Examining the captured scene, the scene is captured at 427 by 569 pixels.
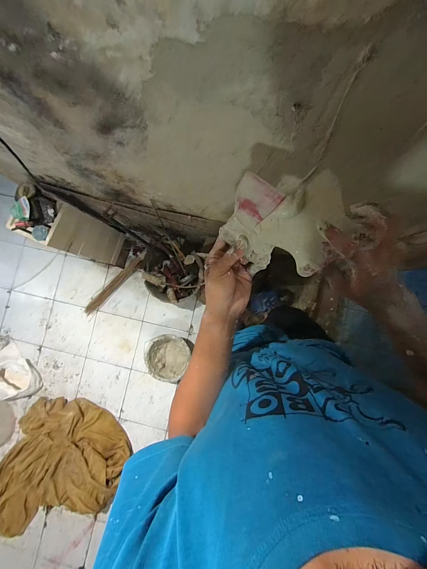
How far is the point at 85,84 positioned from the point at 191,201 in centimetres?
45.5

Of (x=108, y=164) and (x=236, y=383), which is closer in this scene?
(x=236, y=383)

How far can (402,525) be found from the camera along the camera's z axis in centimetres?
16.5

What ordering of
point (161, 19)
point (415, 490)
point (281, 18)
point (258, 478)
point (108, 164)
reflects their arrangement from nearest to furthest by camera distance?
point (415, 490), point (258, 478), point (281, 18), point (161, 19), point (108, 164)

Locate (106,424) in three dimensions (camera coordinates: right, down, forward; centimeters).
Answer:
(-64.5, 84.5, 149.7)

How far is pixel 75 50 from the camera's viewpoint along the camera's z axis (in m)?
0.371

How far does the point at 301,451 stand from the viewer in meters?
0.229

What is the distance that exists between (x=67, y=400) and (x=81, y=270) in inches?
31.59

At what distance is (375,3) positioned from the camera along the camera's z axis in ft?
0.809

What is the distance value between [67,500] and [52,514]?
226mm

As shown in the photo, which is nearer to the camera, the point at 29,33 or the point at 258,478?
the point at 258,478

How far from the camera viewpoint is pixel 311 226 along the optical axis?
34.7 cm

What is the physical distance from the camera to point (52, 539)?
1.542 m

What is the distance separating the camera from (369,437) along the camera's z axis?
232 mm

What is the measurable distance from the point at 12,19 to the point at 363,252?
1.875 ft

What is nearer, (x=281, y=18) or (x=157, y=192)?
(x=281, y=18)

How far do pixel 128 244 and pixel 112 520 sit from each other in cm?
139.5

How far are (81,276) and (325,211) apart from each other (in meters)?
1.581

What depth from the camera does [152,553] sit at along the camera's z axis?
0.215m

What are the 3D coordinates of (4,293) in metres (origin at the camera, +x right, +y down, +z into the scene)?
(-1.376, 0.059, 1.637)

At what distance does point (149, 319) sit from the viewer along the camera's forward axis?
1.532m

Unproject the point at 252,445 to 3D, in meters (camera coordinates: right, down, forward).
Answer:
(0.041, 0.166, 0.256)

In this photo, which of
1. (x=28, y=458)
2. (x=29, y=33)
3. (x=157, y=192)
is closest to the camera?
(x=29, y=33)
